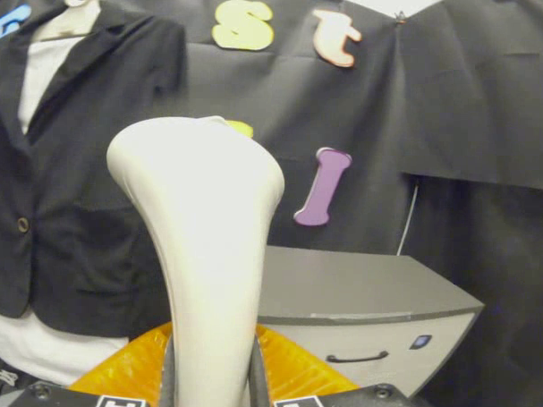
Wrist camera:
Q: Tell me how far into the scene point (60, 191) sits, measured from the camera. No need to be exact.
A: Approximately 0.33 meters.
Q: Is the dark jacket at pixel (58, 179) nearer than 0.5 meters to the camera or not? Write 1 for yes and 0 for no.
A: 1
